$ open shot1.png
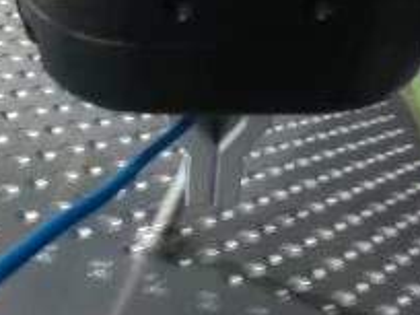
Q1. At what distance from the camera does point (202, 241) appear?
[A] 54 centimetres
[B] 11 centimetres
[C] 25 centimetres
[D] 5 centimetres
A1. [C]

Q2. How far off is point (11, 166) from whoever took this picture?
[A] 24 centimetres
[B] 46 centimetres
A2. [A]

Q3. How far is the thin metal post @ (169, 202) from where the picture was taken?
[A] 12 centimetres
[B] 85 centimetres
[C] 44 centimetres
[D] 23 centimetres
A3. [D]

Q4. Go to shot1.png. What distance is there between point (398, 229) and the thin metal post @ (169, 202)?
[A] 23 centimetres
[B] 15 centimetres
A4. [B]

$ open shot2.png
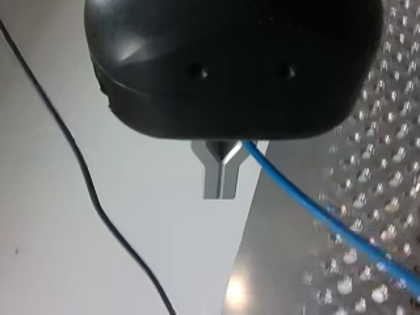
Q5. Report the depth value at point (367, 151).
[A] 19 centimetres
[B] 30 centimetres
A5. [B]

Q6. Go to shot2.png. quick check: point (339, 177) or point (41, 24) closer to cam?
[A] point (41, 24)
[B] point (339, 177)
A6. [B]

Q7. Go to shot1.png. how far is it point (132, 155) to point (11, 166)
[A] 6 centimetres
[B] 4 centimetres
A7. [A]

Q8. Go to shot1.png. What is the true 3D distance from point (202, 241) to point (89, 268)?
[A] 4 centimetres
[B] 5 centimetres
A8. [B]

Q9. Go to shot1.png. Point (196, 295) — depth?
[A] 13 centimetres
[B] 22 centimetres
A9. [B]

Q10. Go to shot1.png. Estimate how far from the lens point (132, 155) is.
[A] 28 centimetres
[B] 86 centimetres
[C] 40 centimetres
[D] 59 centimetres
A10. [A]

